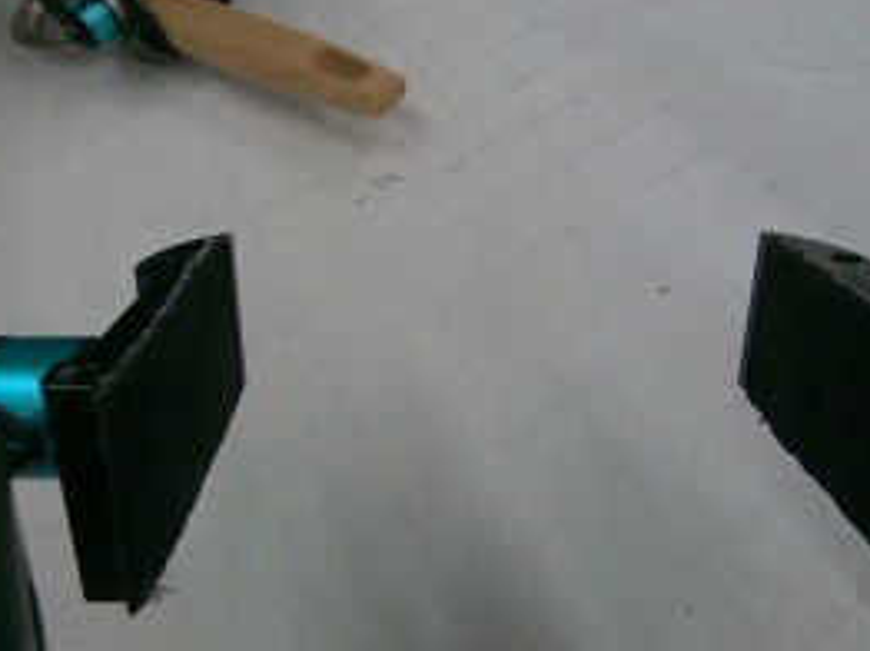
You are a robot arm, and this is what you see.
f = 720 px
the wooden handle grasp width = 0.020 meters
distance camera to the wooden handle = 0.238 meters
